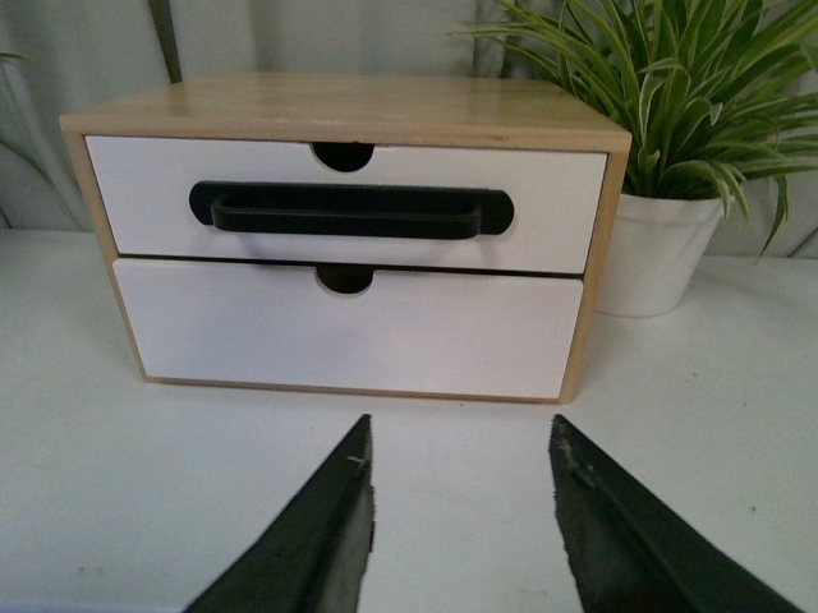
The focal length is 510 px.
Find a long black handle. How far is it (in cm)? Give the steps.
Location: (345, 210)
Edges: (190, 205), (512, 215)
Size in pixels = sqrt((512 - 190)**2 + (215 - 205)**2) = 322 px
Physical size ~ 20.3 cm
Distance from the camera = focal length * physical size / size in pixels = 510 * 20.3 / 322 = 32.2 cm
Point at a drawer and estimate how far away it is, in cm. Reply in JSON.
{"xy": [543, 204], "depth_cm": 31.3}
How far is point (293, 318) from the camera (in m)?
0.36
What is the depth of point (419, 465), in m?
0.34
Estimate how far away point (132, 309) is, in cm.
36.7
